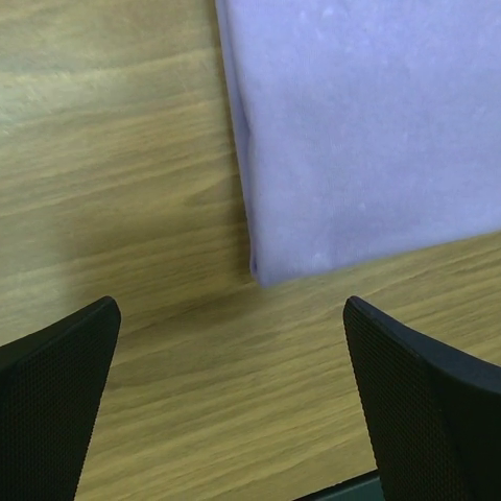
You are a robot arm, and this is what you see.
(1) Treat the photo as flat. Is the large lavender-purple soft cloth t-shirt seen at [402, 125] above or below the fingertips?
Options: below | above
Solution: above
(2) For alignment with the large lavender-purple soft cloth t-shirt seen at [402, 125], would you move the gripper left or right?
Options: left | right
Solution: right
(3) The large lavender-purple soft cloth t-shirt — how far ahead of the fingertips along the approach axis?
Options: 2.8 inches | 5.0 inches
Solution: 2.8 inches
